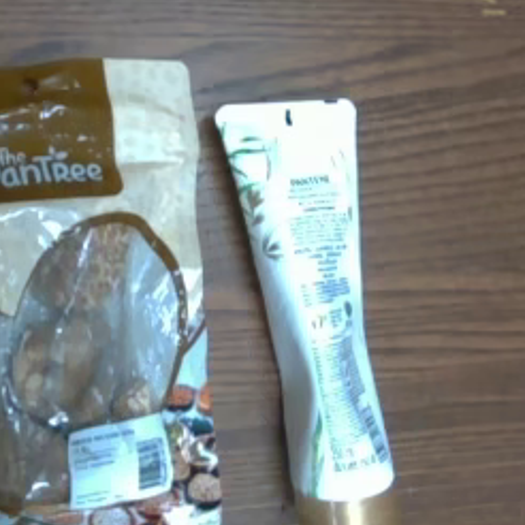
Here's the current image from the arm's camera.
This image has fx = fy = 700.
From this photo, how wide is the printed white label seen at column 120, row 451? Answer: To grasp the printed white label seen at column 120, row 451, the gripper must open about 45 mm.
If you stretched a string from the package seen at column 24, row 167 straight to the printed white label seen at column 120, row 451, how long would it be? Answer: As the crow flies, the package seen at column 24, row 167 to the printed white label seen at column 120, row 451 is 133 mm.
